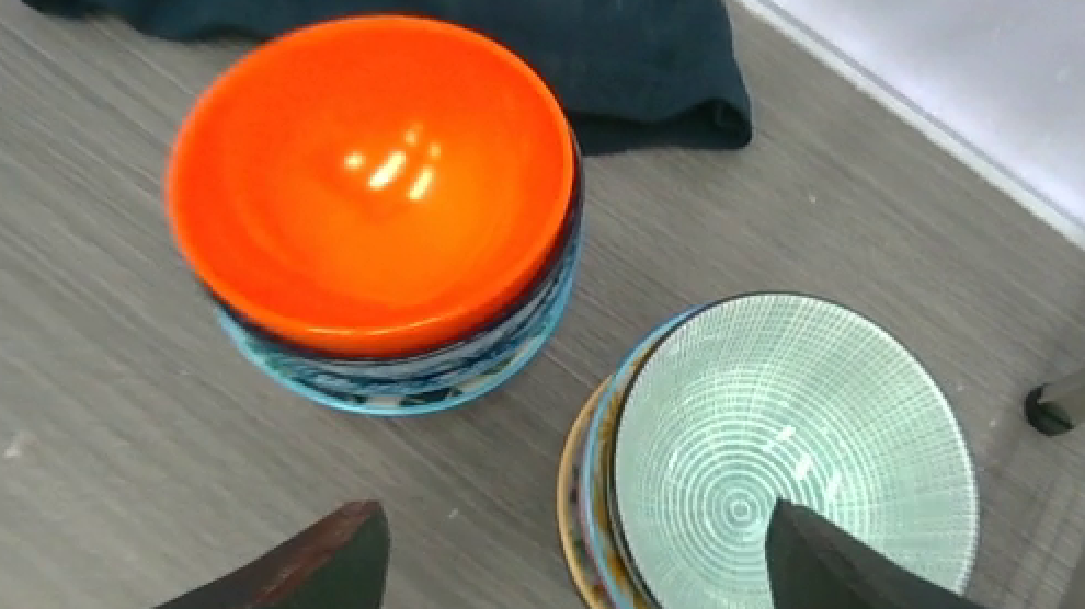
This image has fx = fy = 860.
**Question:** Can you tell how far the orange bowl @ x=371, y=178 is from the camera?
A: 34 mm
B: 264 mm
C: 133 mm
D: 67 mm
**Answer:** B

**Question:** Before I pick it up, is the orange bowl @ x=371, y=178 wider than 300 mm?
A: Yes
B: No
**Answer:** B

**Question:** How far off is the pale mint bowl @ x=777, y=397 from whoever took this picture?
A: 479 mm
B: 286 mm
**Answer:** B

